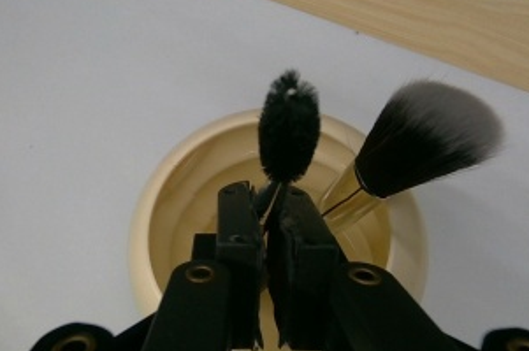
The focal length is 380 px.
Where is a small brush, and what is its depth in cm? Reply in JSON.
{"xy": [434, 136], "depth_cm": 8.4}
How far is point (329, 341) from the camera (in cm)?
7.2
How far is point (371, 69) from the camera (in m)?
0.247
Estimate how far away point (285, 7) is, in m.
0.281
